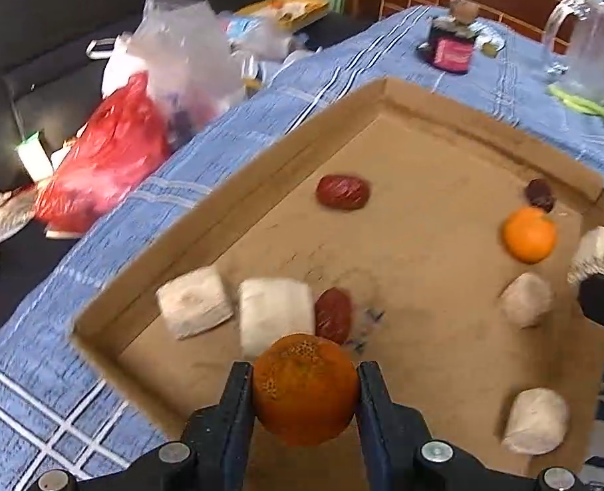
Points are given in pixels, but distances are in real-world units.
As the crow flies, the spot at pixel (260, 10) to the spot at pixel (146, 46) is 604 millimetres.
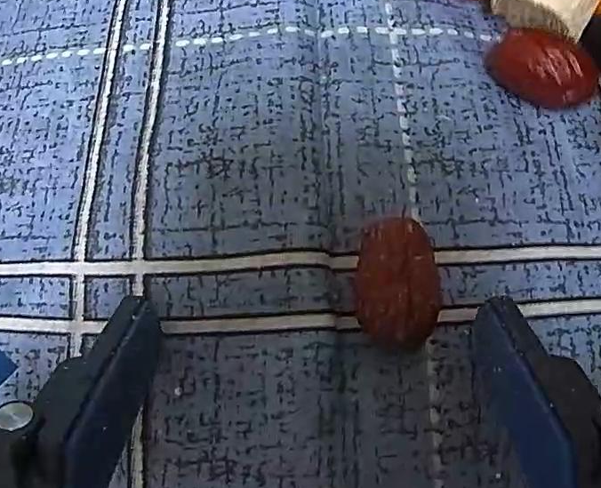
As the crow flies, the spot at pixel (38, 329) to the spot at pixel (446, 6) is 152 millimetres.
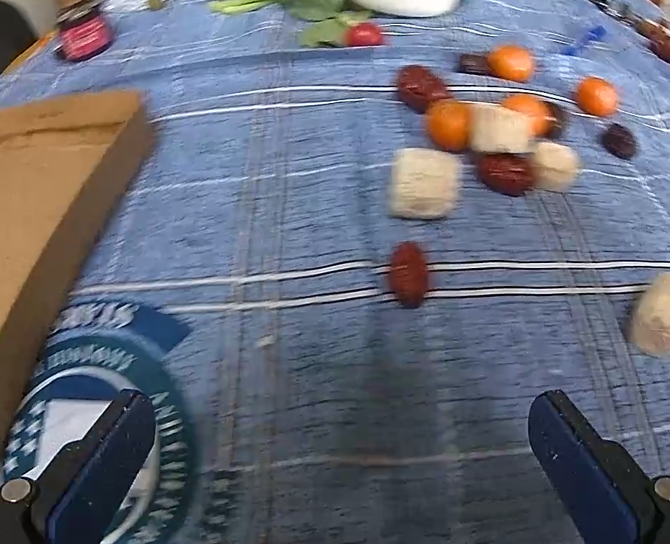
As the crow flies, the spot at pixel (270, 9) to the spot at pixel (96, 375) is 393 millimetres.
